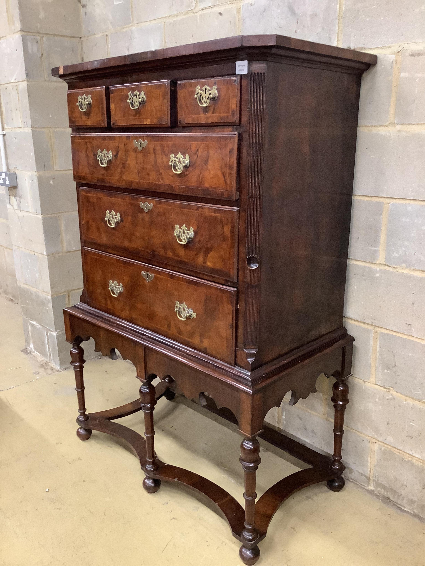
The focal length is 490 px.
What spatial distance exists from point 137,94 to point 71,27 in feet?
4.56

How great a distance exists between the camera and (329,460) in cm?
180

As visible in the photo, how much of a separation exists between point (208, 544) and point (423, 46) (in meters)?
1.62

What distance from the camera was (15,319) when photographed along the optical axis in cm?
344

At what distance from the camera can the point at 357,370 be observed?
1.71 meters

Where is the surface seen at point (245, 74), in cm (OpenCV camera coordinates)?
(8, -49, 114)

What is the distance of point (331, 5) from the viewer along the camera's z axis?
5.01 feet

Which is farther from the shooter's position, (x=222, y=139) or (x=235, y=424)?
(x=235, y=424)

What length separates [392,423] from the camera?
1.64m

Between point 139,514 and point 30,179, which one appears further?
point 30,179

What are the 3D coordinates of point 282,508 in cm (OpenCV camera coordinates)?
(25, 79, 169)

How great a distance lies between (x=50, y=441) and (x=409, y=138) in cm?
181

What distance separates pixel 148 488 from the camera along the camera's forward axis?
1770mm

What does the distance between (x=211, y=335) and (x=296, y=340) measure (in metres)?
0.26

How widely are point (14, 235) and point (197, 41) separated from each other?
1502 millimetres

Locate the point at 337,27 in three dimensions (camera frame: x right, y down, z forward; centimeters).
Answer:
(39, -81, 153)

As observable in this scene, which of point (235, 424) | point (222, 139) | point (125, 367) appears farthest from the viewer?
point (125, 367)

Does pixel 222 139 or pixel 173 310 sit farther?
pixel 173 310

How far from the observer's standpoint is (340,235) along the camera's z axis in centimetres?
156

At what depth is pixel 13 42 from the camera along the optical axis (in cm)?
237

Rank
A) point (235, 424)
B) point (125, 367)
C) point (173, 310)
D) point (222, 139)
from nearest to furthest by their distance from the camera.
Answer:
point (222, 139), point (173, 310), point (235, 424), point (125, 367)

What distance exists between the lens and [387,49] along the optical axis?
1427 mm

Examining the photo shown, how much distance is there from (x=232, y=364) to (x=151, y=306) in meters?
0.38
